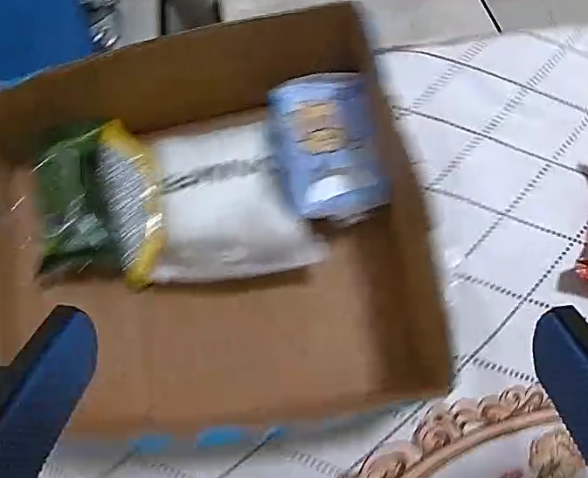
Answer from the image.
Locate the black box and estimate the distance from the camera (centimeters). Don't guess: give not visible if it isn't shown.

not visible

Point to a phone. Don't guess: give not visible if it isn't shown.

not visible

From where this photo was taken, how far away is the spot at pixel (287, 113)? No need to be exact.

35 cm

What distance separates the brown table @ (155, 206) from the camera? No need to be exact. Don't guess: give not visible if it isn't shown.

not visible

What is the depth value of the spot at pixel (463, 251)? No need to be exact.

38 cm

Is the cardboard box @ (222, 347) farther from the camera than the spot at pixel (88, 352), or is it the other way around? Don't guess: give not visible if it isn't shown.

the cardboard box @ (222, 347)

